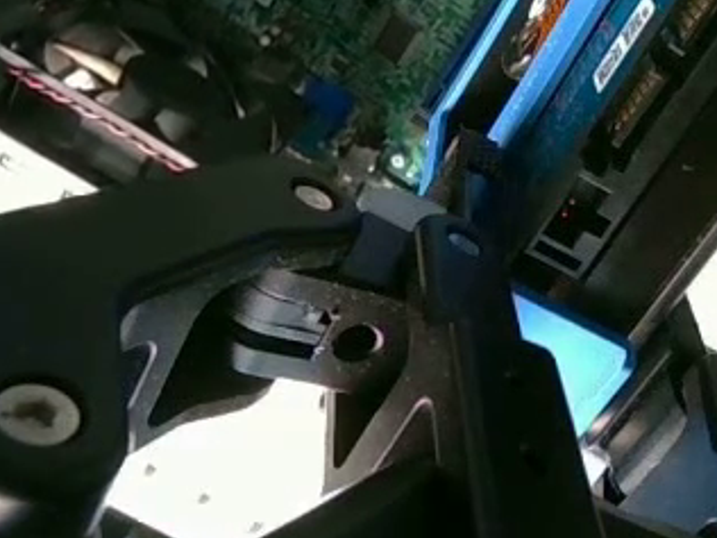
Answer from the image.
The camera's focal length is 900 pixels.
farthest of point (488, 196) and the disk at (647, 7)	point (488, 196)
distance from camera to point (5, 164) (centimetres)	31.2
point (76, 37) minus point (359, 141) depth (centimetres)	-9.4
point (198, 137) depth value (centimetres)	33.0
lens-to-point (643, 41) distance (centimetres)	12.2
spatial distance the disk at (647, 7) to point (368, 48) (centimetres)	30.9
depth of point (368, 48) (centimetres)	42.4
